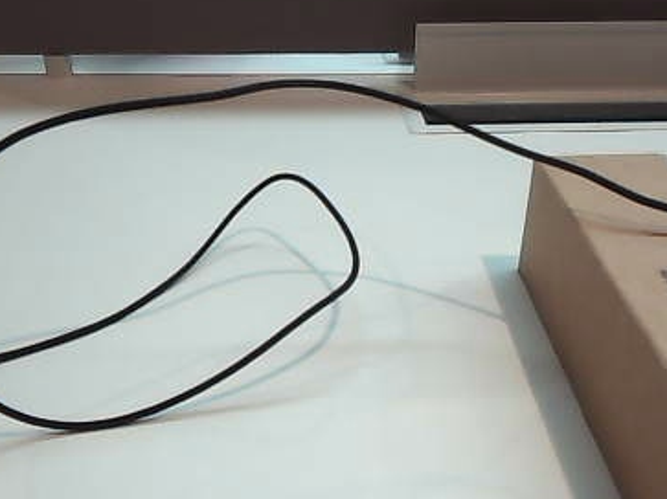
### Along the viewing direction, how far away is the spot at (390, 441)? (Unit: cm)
Estimated at 33.3 cm.

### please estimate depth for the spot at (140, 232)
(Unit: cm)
Depth: 49.9 cm.

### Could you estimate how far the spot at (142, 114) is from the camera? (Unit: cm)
About 68.7 cm.

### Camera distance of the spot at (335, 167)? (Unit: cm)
About 58.9 cm from the camera.

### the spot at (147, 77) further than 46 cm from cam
Yes.

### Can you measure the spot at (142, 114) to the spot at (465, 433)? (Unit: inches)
Close to 17.6 in.

